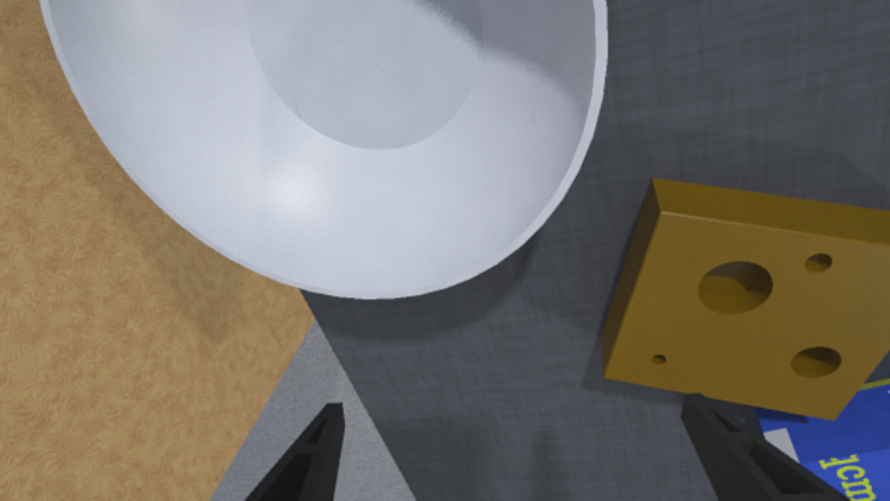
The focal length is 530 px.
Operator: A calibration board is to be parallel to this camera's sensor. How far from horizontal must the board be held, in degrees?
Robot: 37
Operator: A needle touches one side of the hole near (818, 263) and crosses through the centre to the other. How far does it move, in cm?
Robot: 0.8
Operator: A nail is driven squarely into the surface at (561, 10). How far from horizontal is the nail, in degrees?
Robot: 37
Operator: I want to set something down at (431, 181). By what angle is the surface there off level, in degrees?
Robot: 40
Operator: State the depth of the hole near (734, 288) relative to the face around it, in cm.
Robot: 1.0
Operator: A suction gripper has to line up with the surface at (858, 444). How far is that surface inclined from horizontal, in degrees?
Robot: 90
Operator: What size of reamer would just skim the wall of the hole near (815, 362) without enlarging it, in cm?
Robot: 1.5
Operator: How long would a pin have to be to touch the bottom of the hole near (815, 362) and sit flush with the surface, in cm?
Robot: 0.9
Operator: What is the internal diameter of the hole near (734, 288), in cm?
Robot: 2.3
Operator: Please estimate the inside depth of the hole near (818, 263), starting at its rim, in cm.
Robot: 0.4
